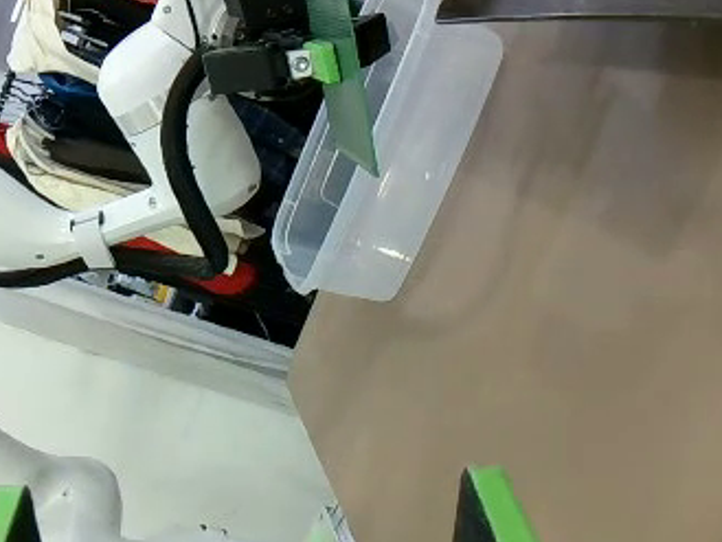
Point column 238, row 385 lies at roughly 212.3 centimetres from the camera.
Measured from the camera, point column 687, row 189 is 46.8 centimetres away.
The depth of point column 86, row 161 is 189.9 centimetres.
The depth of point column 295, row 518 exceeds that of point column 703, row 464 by 177.2 centimetres.
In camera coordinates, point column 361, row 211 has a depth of 73.3 centimetres.
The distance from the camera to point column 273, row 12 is 51.7 centimetres.
